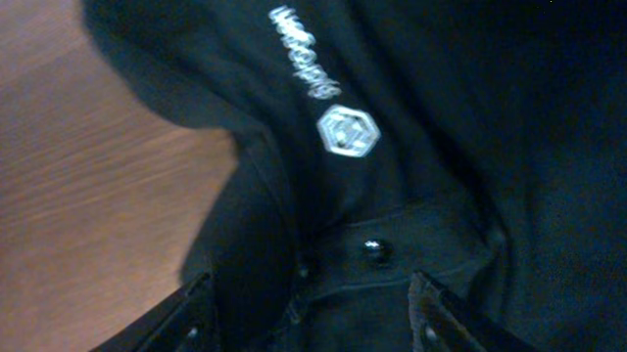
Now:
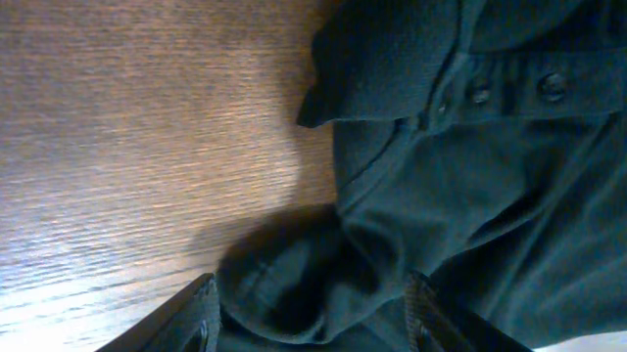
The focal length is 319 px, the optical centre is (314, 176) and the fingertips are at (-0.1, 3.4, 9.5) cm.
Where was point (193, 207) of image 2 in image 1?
out of view
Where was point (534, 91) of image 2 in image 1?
[361, 259]
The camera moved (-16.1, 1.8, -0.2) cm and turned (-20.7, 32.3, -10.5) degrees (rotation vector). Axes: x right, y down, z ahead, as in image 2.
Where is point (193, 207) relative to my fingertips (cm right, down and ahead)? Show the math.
Same point in image 1: out of view, so can't triangulate
Depth ≈ 13.9 cm
Right of the camera = (x − centre x) × depth ÷ focal length = (193 − 314) × 13.9 ÷ 319 = -5.3 cm
Down from the camera = (y − centre y) × depth ÷ focal length = (207 − 176) × 13.9 ÷ 319 = 1.4 cm
Offset = (right, down, depth) − fingertips = (-5.3, 1.4, 13.9) − (-0.1, 3.4, 9.5) = (-5.2, -2.0, 4.4) cm
Would closing now pinch that exact spot? no
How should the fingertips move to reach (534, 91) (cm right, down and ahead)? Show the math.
Same point in image 1: (361, 259)
Lens distortion: small
Without the rotation = (361, 259) rotated by (20.7, -32.3, 10.5) degrees = (166, 131)
Parallax in x = 166 − 534 = -368 px
Pixels from centre = 166 − 314 = -148 px
Depth = (focal length × move right − pixels from centre × move ahead) ÷ parallax = (319 × (-16.1) − (-148) × (-0.2)) ÷ (-368) = (-5135.9 − 29.6) ÷ (-368) = -5165.5 ÷ (-368) = 14.0 cm
Right of the camera ≈ 9.8 cm
Down from the camera ≈ -3.8 cm
Offset = (right, down, depth) − fingertips = (9.8, -3.8, 14.0) − (-0.1, 3.4, 9.5) = (9.9, -7.2, 4.5) cm
Would closing now pinch that exact spot? no
